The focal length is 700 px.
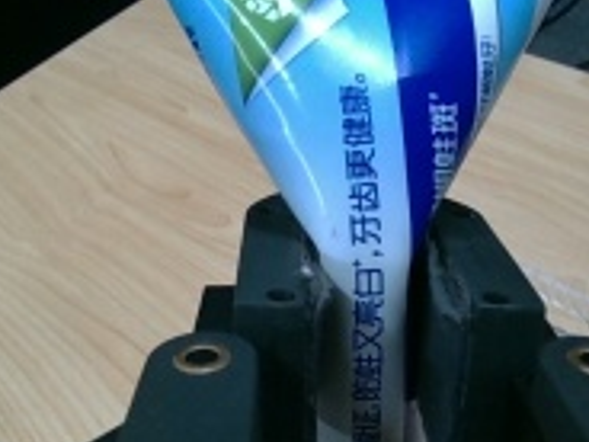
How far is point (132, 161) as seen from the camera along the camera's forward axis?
497 millimetres

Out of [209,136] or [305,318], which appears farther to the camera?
[209,136]

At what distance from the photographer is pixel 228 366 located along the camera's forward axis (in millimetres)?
71

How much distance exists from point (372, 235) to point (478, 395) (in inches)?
0.90

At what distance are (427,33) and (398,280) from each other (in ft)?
0.100

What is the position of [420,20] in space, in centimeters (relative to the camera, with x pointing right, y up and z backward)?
(1.5, 2.4, -8.3)

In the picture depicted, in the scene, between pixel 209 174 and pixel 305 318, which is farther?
pixel 209 174

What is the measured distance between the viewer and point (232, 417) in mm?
63

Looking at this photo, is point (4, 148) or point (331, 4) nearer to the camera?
point (331, 4)

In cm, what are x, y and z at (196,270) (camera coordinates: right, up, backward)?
(-5.8, -3.0, -41.5)

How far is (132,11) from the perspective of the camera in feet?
2.131

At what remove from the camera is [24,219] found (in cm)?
47.9

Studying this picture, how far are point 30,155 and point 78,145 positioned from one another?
38 mm

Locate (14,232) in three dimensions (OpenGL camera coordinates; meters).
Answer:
(-0.189, -0.008, -0.471)

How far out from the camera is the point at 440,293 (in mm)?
83

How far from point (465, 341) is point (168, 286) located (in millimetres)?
348

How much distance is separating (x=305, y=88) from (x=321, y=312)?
0.092 feet

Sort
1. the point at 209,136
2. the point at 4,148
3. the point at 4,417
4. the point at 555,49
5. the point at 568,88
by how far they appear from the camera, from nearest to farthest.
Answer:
the point at 4,417
the point at 568,88
the point at 209,136
the point at 4,148
the point at 555,49

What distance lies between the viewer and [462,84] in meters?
0.085

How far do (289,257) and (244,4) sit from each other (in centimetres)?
3.1

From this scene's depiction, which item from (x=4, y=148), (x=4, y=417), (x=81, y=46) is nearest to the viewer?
(x=4, y=417)

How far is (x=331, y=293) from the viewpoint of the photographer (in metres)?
0.089

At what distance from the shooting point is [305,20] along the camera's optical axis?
83 mm
